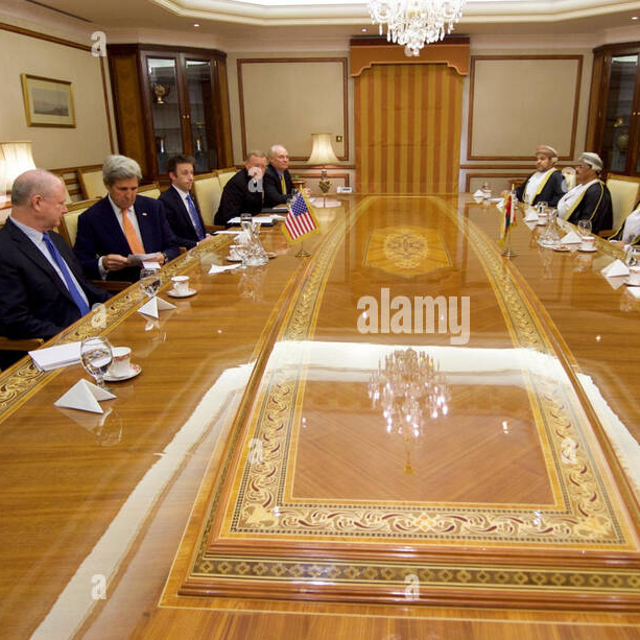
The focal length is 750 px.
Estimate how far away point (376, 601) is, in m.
1.28
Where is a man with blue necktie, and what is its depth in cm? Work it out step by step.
Position in the image: (33, 266)
Endpoints: (18, 359), (34, 168)
Size in pixels = sqrt((34 - 18)**2 + (359 - 168)**2) = 192 px
Real size ~ 71.8 cm
Distance = focal length * real size / size in pixels = 750 * 71.8 / 192 = 280.5 cm
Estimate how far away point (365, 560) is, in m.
1.36
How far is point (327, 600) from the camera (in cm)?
128.4
